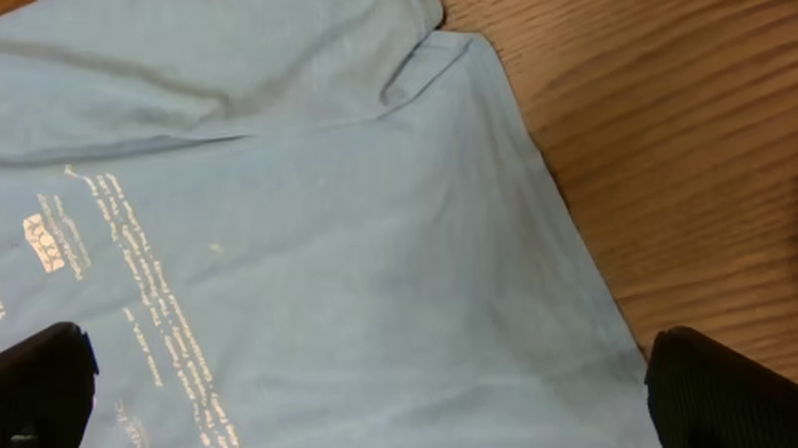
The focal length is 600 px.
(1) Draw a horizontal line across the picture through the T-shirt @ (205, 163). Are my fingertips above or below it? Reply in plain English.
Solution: In the picture, the fingertips are below the T-shirt @ (205, 163).
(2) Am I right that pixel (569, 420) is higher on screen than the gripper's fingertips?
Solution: No.
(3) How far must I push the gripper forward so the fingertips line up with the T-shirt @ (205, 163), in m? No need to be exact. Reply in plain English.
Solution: For the fingertips to be even with the T-shirt @ (205, 163), the arm must advance 0.25m.
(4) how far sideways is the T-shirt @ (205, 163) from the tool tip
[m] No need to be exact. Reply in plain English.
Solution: To line the gripper up with the T-shirt @ (205, 163), it needs to move 0.10m left.
